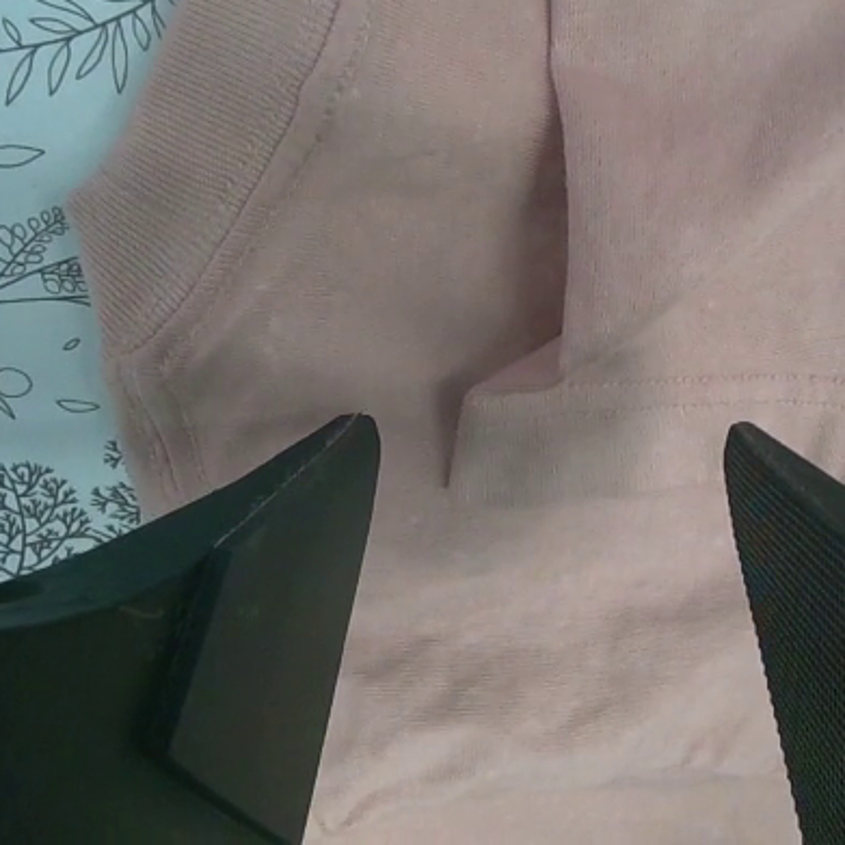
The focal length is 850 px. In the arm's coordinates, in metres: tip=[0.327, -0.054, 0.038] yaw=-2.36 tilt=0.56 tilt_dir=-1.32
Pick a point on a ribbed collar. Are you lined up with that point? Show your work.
Ribbed collar: pixel (234, 111)
Spot straight below the gripper: (519, 397)
Error right in the picture ≈ -0.045 m
Error up in the picture ≈ 0.056 m
Picture right, in the arm's axes = (cos(yaw), sin(yaw)) = (cos(-2.36), sin(-2.36)) = (-0.710, -0.704)
Picture up, in the arm's axes = (-sin(yaw), cos(yaw)) = (0.704, -0.710)
Move = error right · picture right + error up · picture up = -0.045 · (-0.710, -0.704) + 0.056 · (0.704, -0.710) = (0.071, -0.008) m
New position = tip + move = (0.327, -0.054) + (0.071, -0.008) = (0.398, -0.062) m
Distance to move = √(0.071² + (-0.008)²) = 0.071 m
Lined up (within 0.02 m)? 0.071 ≥ 0.02, so no
